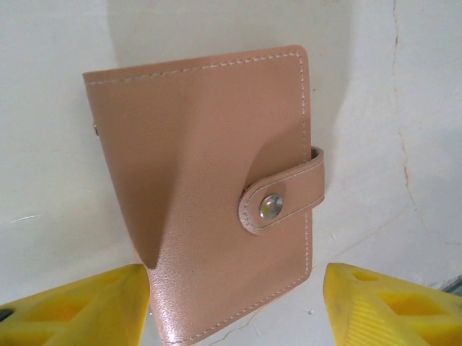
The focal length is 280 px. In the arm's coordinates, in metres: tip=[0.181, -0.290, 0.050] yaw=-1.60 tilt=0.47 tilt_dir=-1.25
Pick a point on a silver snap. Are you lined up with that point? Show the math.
Silver snap: at (271, 203)
Where the gripper would land: (222, 259)
Gap right in the image ≈ 0.018 m
Gap up in the image ≈ 0.021 m
Image right, in the arm's axes = (cos(yaw), sin(yaw)) = (cos(-1.60), sin(-1.60)) = (-0.029, -1.000)
Image up, in the arm's axes = (-sin(yaw), cos(yaw)) = (1.000, -0.029)
Move = gap right × image right + gap up × image up = 0.018 × (-0.029, -1.000) + 0.021 × (1.000, -0.029) = (0.020, -0.019) m
Target = tip + move = (0.181, -0.290) + (0.020, -0.019) = (0.201, -0.309) m
Length of the move = √(0.020² + (-0.019)²) = 0.028 m
Lined up (within 0.02 m)? 0.028 ≥ 0.02, so no
